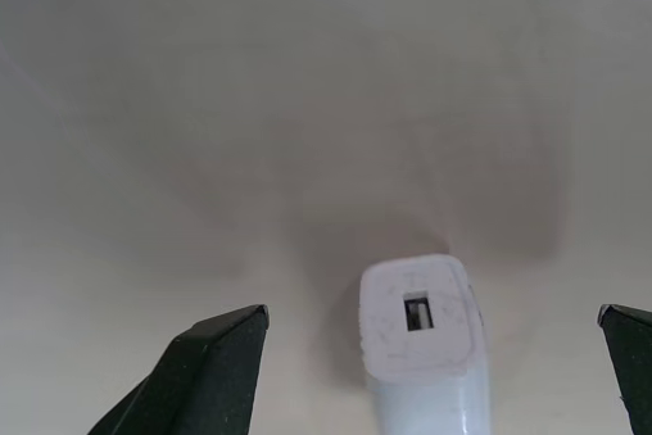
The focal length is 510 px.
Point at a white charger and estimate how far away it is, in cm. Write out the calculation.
Pixel: (426, 386)
Endpoints: (375, 397), (489, 382)
Size in pixels = √((489 − 375)² + (397 − 382)²) = 115 px
Real size ≈ 2.0 cm
Depth = focal length × real size / size in pixels = 510 × 2.0 / 115 = 8.9 cm
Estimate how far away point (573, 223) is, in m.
0.10
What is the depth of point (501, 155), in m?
0.09
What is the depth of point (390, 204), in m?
0.10
